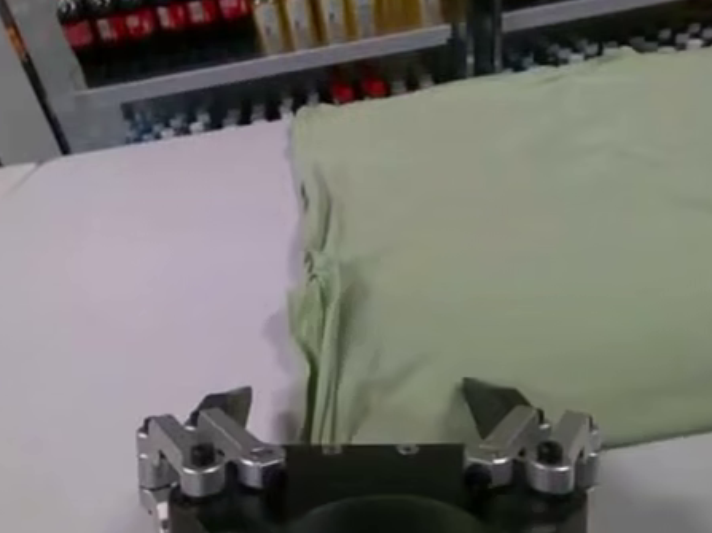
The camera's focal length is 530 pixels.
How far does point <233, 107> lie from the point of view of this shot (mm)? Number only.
1403
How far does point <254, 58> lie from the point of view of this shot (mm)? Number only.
1180
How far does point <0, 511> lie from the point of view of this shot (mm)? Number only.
236
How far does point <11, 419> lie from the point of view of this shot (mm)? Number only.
280
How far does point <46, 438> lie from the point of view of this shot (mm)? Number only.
268
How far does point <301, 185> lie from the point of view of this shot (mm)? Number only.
439
